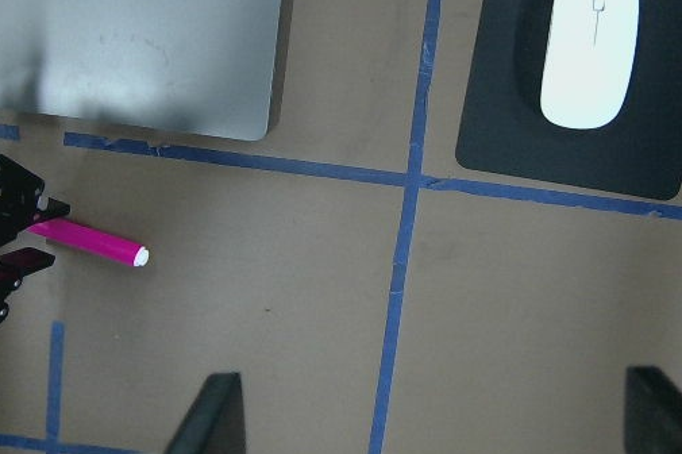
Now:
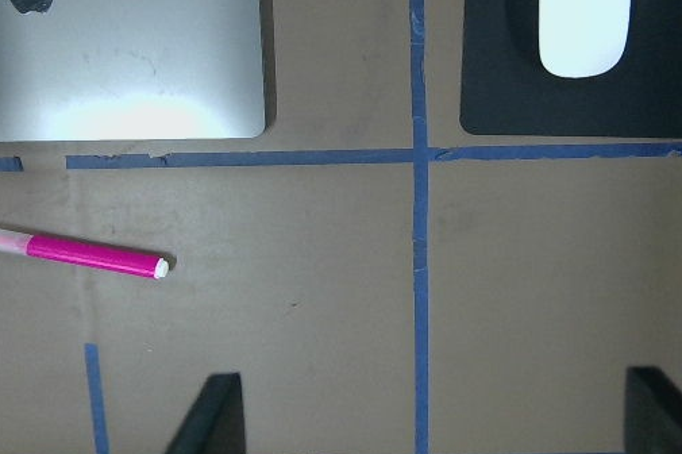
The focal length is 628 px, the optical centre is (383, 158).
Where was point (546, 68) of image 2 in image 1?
[544, 115]
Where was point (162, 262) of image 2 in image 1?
[143, 251]
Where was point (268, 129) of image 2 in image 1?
[268, 134]
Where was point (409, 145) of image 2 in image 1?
[403, 169]
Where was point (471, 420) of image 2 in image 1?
[425, 449]
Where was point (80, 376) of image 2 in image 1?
[42, 353]
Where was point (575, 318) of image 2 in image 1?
[540, 360]
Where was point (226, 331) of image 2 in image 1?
[195, 328]
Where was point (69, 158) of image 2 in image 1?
[68, 135]
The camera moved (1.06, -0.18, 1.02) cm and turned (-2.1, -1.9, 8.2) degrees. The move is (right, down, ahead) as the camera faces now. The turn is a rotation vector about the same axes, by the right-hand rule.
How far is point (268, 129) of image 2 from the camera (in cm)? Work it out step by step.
Match in image 1: (268, 134)
Lens distortion: small
Corrected for the turn = (268, 134) rotated by (2.1, 1.9, -8.2) degrees = (285, 126)
Disparity in x = 285 - 268 = 17 px
Pixels from centre = 285 - 383 = -98 px
Depth = (focal length × move right - pixels from centre × move ahead) / disparity = (628 × 1.06 - (-98) × 1.02) / 17 = (665.68 - (-99.96)) / 17 = 765.64 / 17 = 45.0 cm
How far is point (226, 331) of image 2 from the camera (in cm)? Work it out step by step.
Match in image 1: (195, 328)
Lens distortion: small
Corrected for the turn = (195, 328) rotated by (2.1, 1.9, -8.2) degrees = (243, 325)
Disparity in x = 243 - 226 = 17 px
Pixels from centre = 243 - 383 = -140 px
Depth = (focal length × move right - pixels from centre × move ahead) / disparity = (628 × 1.06 - (-140) × 1.02) / 17 = (665.68 - (-142.8)) / 17 = 808.48 / 17 = 47.6 cm
